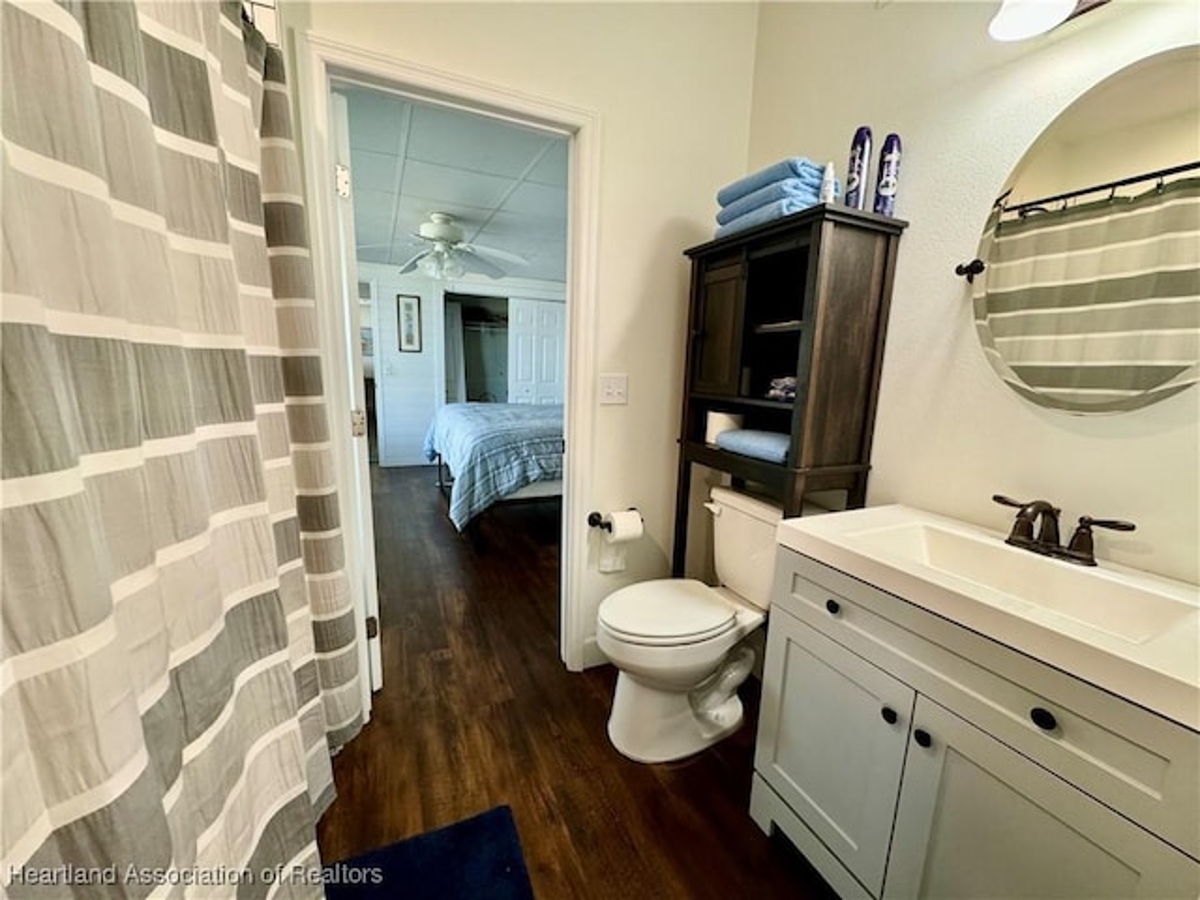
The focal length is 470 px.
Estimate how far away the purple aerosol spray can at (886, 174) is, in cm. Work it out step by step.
Edge pixels: (894, 133), (882, 216)
Actual span ≈ 23.3 cm
Span in the image = √((894 − 882)² + (216 − 133)²) = 84 px
Distance from the camera = focal length × actual span ÷ span in the image = 470 × 23.3 ÷ 84 = 130.4 cm
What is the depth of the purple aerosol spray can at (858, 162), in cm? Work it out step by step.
Edge pixels: (864, 125), (853, 208)
Actual span ≈ 23.9 cm
Span in the image = √((864 − 853)² + (208 − 125)²) = 84 px
Distance from the camera = focal length × actual span ÷ span in the image = 470 × 23.9 ÷ 84 = 133.7 cm
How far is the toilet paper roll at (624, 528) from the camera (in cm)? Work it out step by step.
Edge pixels: (605, 529), (644, 529)
Actual span ≈ 15.1 cm
Span in the image = 644 − 605 = 39 px
Distance from the camera = focal length × actual span ÷ span in the image = 470 × 15.1 ÷ 39 = 182.0 cm
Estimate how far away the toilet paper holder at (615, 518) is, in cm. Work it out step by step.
Edge pixels: (587, 524), (642, 518)
Actual span ≈ 21.6 cm
Span in the image = √((642 − 587)² + (524 − 518)²) = 55 px
Distance from the camera = focal length × actual span ÷ span in the image = 470 × 21.6 ÷ 55 = 184.6 cm
